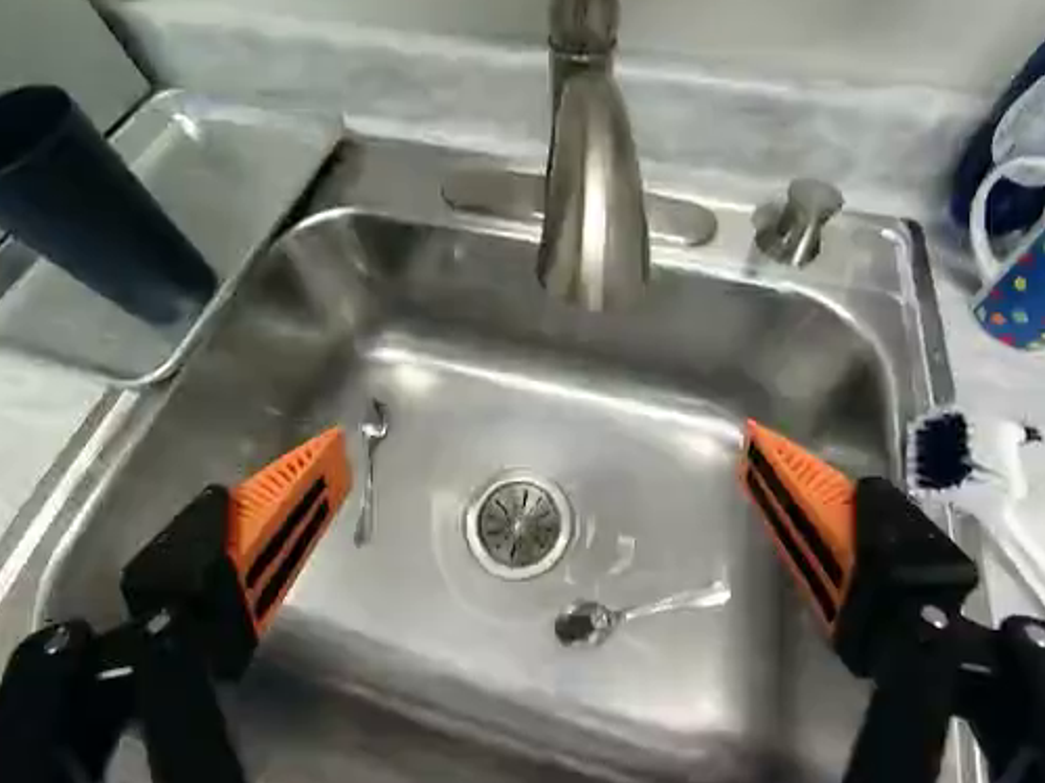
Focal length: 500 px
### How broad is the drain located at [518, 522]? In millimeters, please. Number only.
109

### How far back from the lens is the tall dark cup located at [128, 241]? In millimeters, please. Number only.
350

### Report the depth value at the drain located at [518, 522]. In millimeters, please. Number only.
547

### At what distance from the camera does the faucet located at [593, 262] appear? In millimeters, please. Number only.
215

